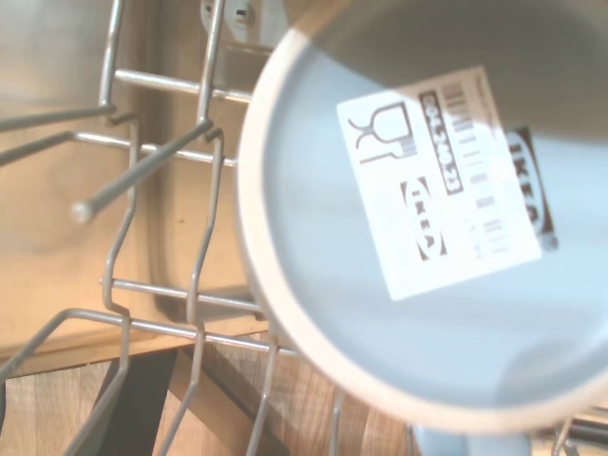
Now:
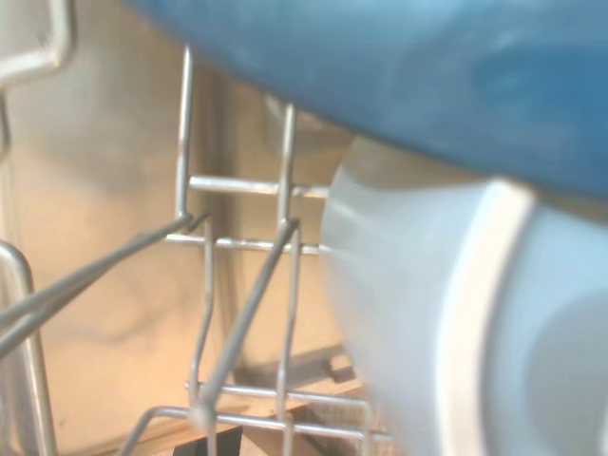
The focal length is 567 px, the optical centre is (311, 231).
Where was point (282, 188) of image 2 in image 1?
[203, 86]
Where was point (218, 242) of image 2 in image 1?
[144, 147]
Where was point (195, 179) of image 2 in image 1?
[121, 71]
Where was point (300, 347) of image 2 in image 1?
[223, 278]
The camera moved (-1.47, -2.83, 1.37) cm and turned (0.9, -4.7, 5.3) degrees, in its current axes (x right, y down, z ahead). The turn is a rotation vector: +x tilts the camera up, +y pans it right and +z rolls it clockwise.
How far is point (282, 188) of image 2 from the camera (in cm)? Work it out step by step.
Same point in image 1: (203, 86)
Lens distortion: small
Without the rotation = (203, 86) rotated by (-0.9, 4.7, -5.3) degrees = (239, 106)
Parallax in y = 106 − 188 = -82 px
Pixels from centre = 106 − 231 = -125 px
Depth = (focal length × move down − pixels from centre × move ahead) / parallax = (567 × (-2.83) − (-125) × 1.37) / (-82) = (-1604.61 − (-171.25)) / (-82) = -1433.36 / (-82) = 17.5 cm
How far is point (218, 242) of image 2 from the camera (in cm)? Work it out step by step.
Same point in image 1: (144, 147)
Lens distortion: small
Without the rotation = (144, 147) rotated by (-0.9, 4.7, -5.3) degrees = (187, 171)
Parallax in y = 171 − 242 = -71 px
Pixels from centre = 171 − 231 = -60 px
Depth = (focal length × move down − pixels from centre × move ahead) / parallax = (567 × (-2.83) − (-60) × 1.37) / (-71) = (-1604.61 − (-82.2)) / (-71) = -1522.41 / (-71) = 21.4 cm
